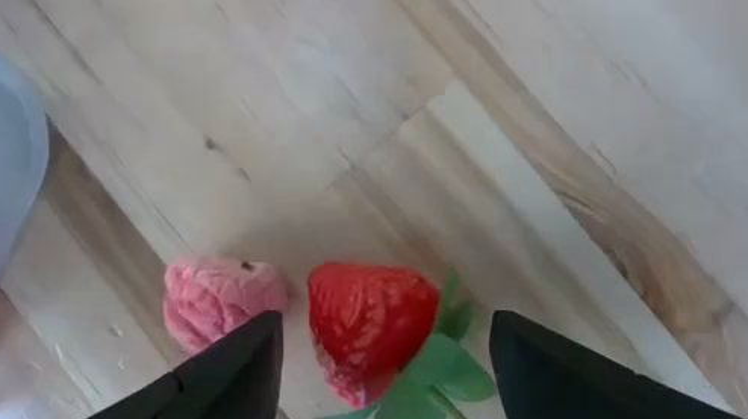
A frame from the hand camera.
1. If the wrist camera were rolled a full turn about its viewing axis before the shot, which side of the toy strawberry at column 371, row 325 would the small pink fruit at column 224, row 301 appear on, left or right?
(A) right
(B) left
(B)
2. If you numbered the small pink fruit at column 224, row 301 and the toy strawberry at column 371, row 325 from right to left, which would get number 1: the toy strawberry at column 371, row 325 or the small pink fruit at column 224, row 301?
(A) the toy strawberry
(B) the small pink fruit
(A)
